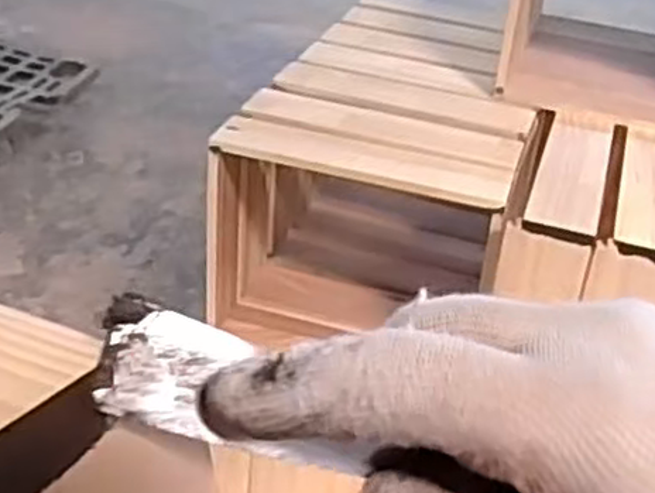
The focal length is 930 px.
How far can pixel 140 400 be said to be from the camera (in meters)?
0.210

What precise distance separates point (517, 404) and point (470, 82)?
1446mm

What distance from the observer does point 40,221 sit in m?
2.569

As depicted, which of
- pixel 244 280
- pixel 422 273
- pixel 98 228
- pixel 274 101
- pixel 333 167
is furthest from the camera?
pixel 98 228

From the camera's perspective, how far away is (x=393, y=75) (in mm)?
1559

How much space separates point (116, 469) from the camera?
8.54 inches

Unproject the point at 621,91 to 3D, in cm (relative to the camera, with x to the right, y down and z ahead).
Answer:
(52.5, -27.7, 164.2)

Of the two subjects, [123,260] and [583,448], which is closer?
[583,448]

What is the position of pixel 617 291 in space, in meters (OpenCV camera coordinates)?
(0.377, 0.059, 1.197)

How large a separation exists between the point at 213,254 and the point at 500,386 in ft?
4.131

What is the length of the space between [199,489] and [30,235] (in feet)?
7.845

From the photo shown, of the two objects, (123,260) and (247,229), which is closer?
(247,229)

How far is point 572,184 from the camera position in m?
1.293

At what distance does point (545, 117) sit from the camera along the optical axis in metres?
1.499

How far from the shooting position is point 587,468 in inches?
7.21

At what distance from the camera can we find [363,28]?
173.0cm

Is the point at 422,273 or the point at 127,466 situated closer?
the point at 127,466

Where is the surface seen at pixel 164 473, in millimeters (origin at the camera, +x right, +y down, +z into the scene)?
(-40, 55, 230)

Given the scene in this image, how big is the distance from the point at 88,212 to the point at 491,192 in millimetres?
1623

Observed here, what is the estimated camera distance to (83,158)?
283.3cm

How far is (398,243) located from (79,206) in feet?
3.964

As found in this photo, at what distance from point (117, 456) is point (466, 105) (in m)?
1.348

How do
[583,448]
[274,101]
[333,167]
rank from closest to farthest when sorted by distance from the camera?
1. [583,448]
2. [333,167]
3. [274,101]
